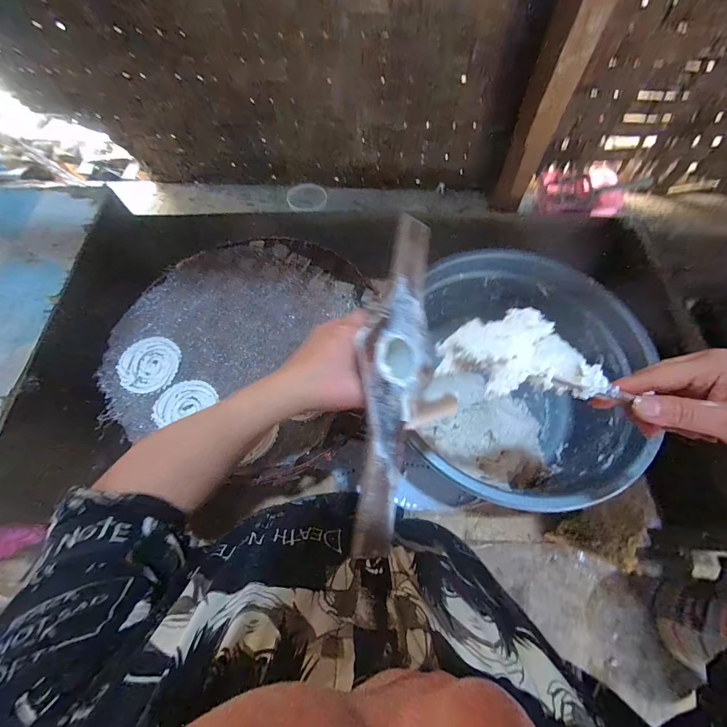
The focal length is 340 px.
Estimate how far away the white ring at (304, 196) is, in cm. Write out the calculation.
Edge pixels: (285, 197), (328, 197)
Actual span ≈ 9.4 cm
Apparent span = 328 - 285 = 43 px
Depth = focal length × actual span / apparent span = 340 × 9.4 / 43 = 74.3 cm
